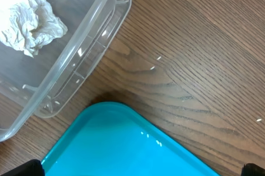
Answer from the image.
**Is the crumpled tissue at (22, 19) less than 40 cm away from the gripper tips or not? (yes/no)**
Yes.

